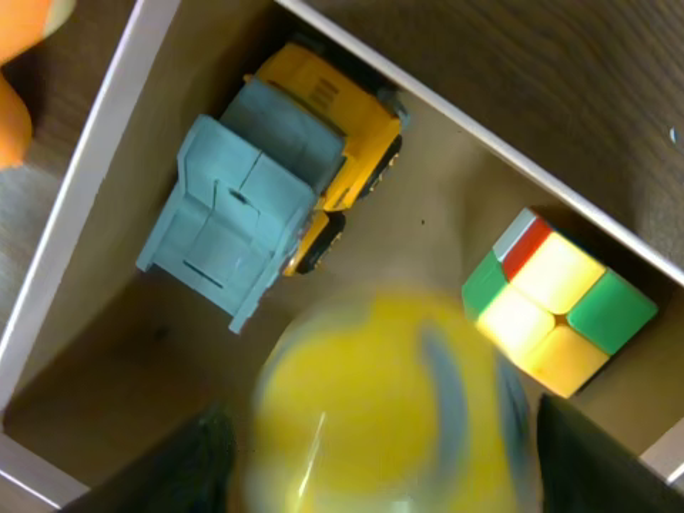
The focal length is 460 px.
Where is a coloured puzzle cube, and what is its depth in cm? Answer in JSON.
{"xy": [552, 304], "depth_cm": 17.3}
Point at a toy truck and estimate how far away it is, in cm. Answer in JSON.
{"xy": [280, 163], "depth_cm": 14.8}
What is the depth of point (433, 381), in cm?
9.7
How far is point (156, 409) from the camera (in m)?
0.218
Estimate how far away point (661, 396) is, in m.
0.145
